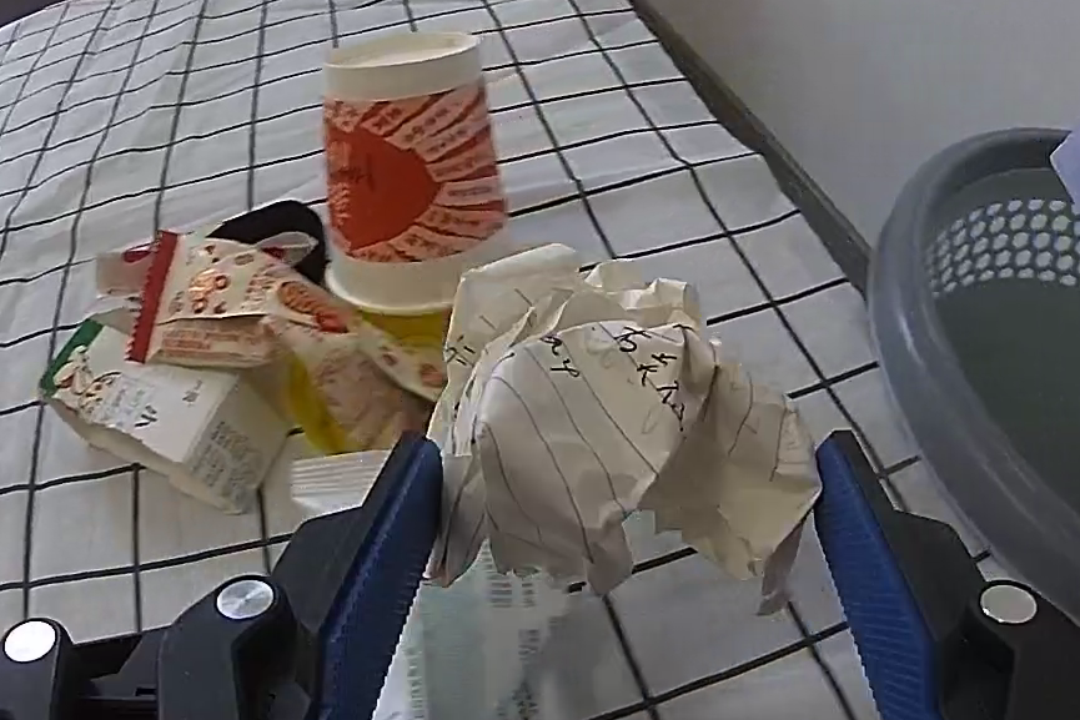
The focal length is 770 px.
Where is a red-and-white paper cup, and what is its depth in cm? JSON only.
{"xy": [410, 152], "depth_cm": 22.4}
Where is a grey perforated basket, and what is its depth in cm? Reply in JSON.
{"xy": [1013, 356], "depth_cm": 41.5}
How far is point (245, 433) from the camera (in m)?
0.21
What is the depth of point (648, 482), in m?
0.10
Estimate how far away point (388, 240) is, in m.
0.23
